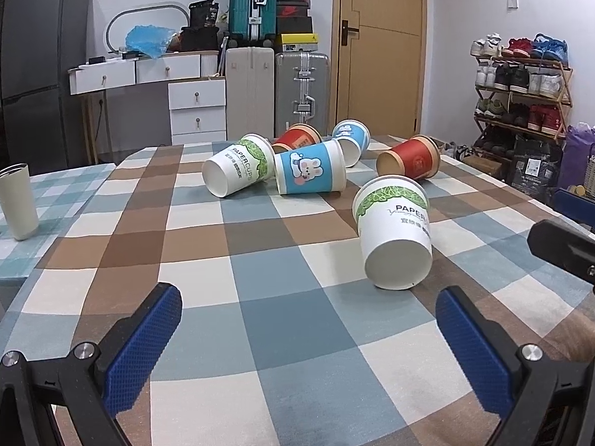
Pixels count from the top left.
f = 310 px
### Robot gripper fingers open to 100 millimetres: is the white cup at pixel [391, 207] too wide to fit between them? (yes/no)
No

### For a robot that picked up the shoe rack at pixel [563, 101], which way would it carry it to reach the white cup, left or right in the frame?
Left

### To be at the shoe rack at pixel [563, 101], must the white cup go farther from the camera or closer to it?
Farther

### Considering only the image's vertical axis, to reach the shoe rack at pixel [563, 101], which way does the white cup need to move?
Up

